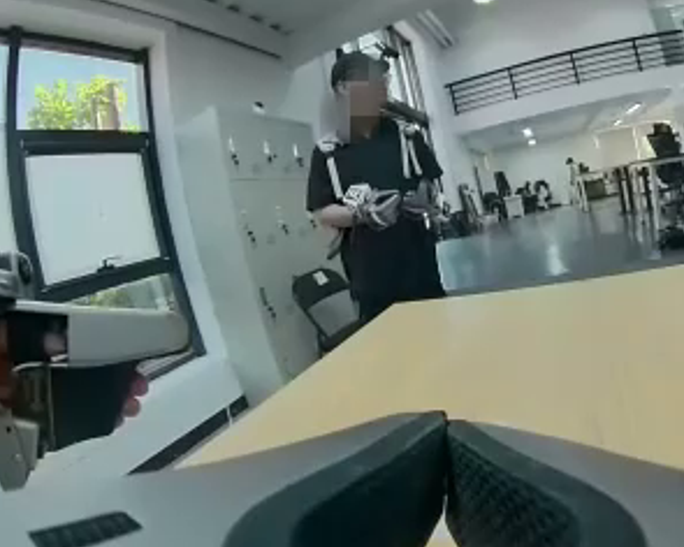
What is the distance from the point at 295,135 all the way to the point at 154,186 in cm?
98.7

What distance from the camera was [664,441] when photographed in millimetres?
212

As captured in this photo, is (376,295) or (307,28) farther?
(307,28)

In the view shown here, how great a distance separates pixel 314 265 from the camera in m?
2.40

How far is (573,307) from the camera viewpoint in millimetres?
575

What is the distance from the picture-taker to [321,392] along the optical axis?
23.09 inches

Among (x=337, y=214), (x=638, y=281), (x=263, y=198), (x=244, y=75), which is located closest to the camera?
(x=638, y=281)

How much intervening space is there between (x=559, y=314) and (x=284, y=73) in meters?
3.17

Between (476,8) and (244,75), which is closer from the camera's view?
(244,75)

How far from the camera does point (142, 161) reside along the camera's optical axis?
2.25 m

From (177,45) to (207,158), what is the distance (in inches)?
37.47

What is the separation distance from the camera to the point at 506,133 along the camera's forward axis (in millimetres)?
4208

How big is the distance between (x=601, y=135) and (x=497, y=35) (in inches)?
81.70

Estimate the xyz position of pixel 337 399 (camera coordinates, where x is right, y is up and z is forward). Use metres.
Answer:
(-0.012, -0.196, 0.549)

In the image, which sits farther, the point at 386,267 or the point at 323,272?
the point at 323,272

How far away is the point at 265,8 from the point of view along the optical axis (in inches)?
93.74

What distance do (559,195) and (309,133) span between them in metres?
3.47

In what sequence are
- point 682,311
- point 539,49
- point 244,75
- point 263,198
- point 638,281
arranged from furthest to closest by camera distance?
point 539,49 → point 244,75 → point 263,198 → point 638,281 → point 682,311

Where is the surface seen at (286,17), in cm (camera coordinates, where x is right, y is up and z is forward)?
(-57.2, 205.4, 256.0)

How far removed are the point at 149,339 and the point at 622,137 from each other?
5.13 m

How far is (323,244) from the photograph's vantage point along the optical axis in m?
2.50

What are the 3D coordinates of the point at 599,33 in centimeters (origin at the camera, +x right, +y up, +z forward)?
(321.1, 326.8, 319.4)

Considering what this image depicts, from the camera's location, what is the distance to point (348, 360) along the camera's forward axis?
2.265 ft
